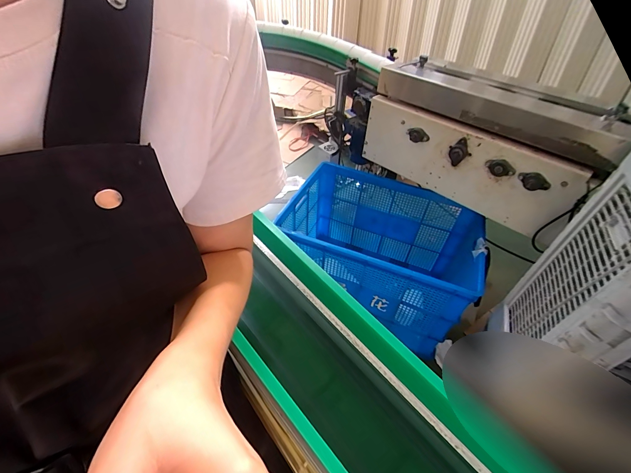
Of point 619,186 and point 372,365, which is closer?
point 372,365

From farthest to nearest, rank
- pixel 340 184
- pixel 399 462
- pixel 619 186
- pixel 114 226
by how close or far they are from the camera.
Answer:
1. pixel 340 184
2. pixel 619 186
3. pixel 399 462
4. pixel 114 226

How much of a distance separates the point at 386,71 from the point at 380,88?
58mm

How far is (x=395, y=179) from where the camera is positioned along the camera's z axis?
1.43m

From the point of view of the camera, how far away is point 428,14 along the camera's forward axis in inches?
85.87

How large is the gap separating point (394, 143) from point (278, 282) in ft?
3.08

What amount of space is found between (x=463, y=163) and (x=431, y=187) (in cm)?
16.8

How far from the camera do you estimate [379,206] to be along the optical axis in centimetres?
147.4

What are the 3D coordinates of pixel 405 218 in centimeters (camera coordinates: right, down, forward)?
(43.8, -9.0, 145.9)

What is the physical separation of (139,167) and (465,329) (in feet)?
4.78

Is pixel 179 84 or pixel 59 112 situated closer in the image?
pixel 59 112

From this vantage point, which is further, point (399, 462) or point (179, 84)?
point (399, 462)

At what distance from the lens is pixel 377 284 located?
1.12 metres

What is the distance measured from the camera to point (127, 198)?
16.1 cm

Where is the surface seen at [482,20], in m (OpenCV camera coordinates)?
(1.054, -1.361, 1.887)

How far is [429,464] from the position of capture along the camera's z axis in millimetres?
329

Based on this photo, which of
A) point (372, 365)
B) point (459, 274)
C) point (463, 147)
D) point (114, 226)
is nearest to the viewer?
point (114, 226)

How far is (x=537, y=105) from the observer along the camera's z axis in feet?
3.27

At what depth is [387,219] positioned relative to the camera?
4.923ft

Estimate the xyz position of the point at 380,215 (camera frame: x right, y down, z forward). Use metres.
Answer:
(0.329, -0.103, 1.504)

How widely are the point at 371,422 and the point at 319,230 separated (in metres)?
1.37

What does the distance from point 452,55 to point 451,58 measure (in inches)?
3.68

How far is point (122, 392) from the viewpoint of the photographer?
0.26m
